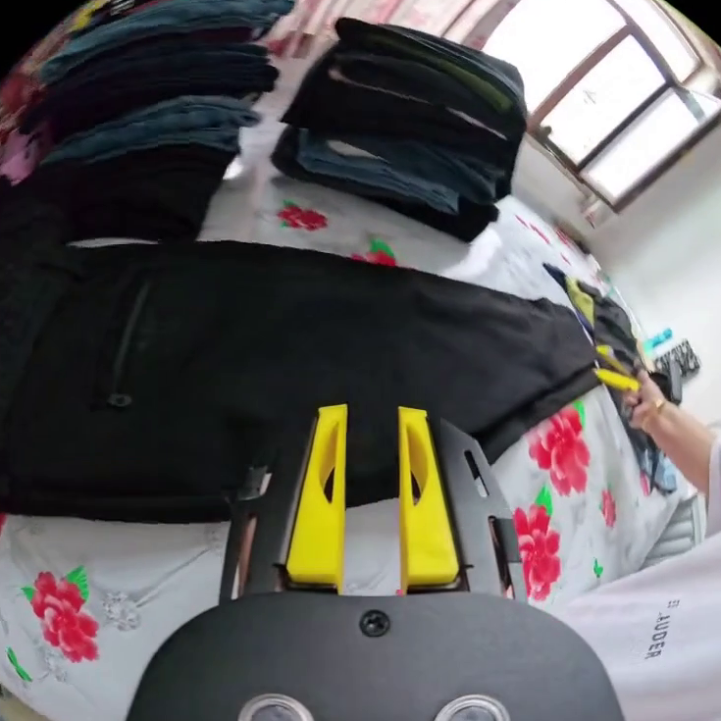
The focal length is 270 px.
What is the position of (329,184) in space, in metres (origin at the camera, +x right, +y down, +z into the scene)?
(-0.075, -0.399, 0.563)

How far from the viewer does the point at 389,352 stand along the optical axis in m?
0.352

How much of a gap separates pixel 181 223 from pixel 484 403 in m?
0.530

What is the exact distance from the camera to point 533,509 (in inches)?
12.35

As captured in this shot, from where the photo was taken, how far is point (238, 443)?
225mm

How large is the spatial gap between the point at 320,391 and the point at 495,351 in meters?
0.332

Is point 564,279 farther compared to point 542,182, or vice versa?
point 542,182

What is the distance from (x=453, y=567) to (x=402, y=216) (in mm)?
710

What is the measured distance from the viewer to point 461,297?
49.2cm

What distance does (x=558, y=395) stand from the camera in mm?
474

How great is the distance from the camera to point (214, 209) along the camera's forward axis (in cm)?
42.8

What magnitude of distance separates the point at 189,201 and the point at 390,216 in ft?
1.395

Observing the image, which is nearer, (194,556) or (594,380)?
(194,556)

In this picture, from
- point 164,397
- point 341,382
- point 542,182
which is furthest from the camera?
point 542,182

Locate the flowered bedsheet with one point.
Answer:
[102,558]

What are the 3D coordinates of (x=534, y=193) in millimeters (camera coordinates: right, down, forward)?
(1268, -1338, 1662)

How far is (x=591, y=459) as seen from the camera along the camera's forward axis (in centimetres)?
42.9

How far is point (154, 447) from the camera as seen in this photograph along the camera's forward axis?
0.194 metres
